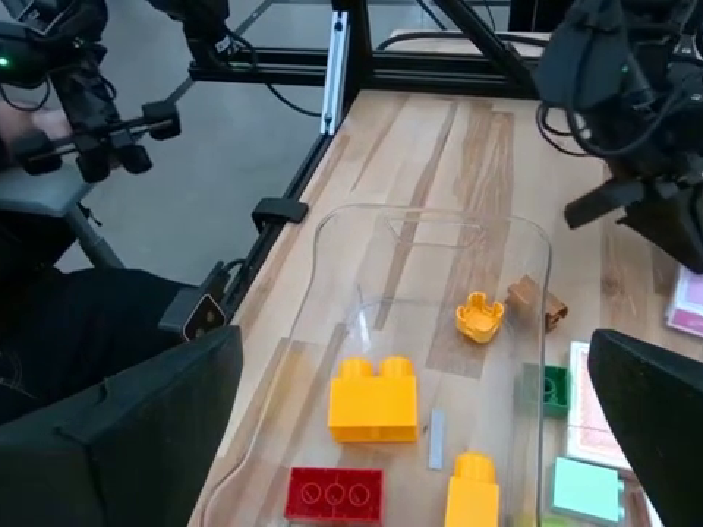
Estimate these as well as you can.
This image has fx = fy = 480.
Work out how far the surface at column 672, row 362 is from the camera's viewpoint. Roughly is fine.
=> 8 centimeters
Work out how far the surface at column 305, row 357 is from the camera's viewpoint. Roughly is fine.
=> 42 centimeters
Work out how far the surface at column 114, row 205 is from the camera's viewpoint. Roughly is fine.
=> 194 centimeters
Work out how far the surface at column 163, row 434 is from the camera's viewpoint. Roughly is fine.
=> 8 centimeters
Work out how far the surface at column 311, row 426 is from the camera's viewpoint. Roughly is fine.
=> 37 centimeters
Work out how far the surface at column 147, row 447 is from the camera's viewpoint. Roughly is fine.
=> 7 centimeters
